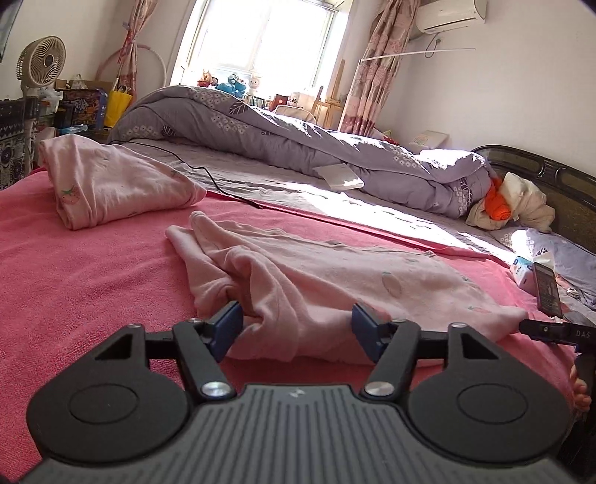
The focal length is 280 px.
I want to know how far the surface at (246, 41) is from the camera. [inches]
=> 97.1 inches
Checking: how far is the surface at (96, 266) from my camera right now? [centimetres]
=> 18.7 centimetres
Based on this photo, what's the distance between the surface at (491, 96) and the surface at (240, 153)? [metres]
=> 1.766 metres
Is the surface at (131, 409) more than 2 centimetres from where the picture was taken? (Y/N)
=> Y
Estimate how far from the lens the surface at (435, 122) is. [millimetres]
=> 1982 millimetres
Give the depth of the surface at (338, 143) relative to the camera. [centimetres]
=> 104.5 centimetres
